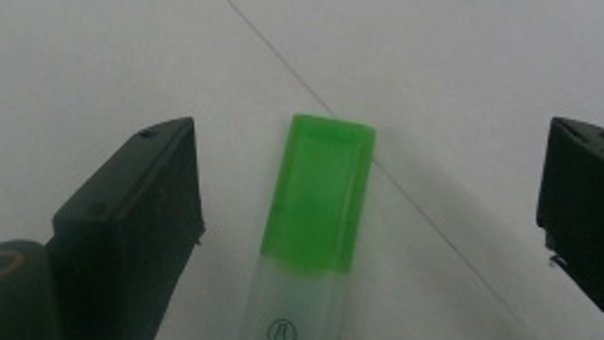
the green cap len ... 1.6 in
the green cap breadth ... 0.9 in
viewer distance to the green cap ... 5.1 in
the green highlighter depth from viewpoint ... 4.9 in
